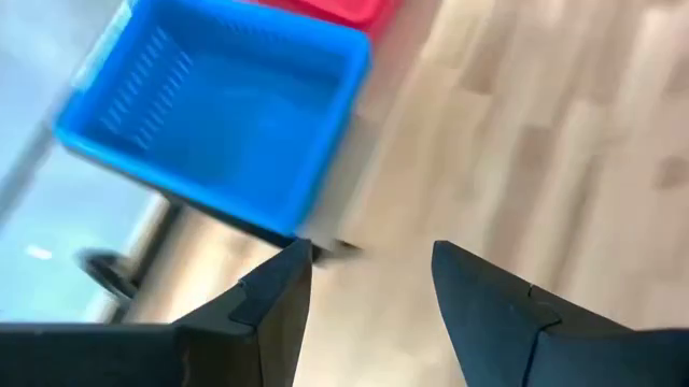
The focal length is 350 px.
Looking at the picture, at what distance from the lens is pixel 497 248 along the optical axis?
0.36 m

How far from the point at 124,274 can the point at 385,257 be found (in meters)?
0.30

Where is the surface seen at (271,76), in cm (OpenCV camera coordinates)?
(-5.7, -9.0, 26.2)

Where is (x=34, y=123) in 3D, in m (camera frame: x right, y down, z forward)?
(-1.406, -0.332, 1.554)

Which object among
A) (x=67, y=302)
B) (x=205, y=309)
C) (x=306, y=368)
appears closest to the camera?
(x=205, y=309)

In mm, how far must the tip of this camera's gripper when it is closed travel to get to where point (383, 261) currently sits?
267

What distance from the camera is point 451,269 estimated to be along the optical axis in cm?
9.1

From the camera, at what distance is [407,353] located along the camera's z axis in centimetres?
34.6

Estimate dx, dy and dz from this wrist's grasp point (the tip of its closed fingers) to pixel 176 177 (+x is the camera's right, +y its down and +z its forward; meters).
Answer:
(-0.118, -0.031, 0.109)

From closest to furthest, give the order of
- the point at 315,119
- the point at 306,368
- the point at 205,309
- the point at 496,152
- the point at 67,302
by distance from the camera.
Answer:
the point at 205,309 → the point at 315,119 → the point at 306,368 → the point at 496,152 → the point at 67,302

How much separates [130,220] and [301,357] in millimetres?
1319

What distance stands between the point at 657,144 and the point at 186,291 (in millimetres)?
532

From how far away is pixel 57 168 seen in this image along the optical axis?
148.4 centimetres

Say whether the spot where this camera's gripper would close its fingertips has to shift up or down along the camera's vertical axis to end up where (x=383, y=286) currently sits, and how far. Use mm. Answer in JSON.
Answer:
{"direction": "down", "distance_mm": 75}

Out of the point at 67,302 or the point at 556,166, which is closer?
the point at 556,166

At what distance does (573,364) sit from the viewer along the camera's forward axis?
0.05 metres

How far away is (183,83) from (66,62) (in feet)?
6.17

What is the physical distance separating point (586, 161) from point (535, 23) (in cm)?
18.2

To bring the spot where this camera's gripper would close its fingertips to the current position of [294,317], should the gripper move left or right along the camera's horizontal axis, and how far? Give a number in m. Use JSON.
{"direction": "left", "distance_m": 0.022}

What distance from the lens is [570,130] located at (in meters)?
0.38

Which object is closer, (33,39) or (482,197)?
(482,197)

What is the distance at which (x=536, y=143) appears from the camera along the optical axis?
0.38 m

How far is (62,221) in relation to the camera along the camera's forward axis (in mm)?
1419

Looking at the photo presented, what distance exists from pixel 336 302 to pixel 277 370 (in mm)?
307

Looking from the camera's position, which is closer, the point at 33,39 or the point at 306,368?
the point at 306,368

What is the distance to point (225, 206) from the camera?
0.21 metres

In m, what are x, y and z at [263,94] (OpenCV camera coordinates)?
(-0.064, -0.078, 0.265)
